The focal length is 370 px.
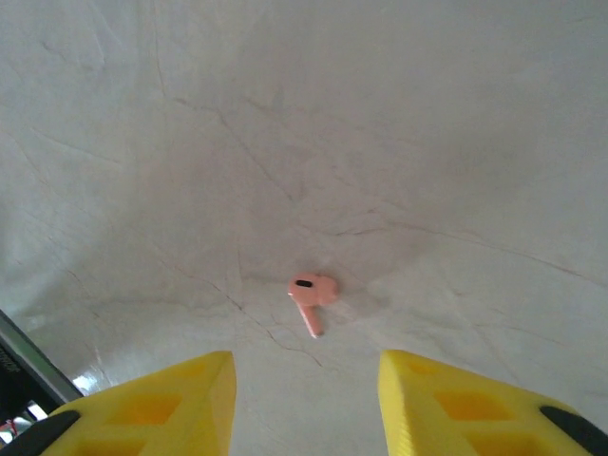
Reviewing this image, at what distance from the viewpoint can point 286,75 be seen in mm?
168

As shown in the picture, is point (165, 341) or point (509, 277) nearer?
point (509, 277)

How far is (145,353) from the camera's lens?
238 mm

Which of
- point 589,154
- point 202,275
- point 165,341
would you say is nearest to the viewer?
point 589,154

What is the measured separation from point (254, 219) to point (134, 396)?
123 mm

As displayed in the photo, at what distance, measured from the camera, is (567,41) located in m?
0.125

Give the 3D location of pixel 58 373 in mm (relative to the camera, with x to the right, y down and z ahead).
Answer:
(-185, 111, 284)

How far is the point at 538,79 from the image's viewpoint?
130mm

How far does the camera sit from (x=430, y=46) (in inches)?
5.58

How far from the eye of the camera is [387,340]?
16.9 centimetres

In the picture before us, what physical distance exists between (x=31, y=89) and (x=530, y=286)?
302 mm

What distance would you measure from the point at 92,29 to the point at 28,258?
0.558ft

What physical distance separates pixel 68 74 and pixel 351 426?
25.6 centimetres

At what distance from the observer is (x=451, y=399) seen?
0.231ft

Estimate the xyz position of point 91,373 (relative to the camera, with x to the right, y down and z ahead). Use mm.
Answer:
(-149, 104, 265)

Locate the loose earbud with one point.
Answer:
(310, 293)

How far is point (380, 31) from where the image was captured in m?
0.148

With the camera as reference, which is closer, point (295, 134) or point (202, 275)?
point (295, 134)
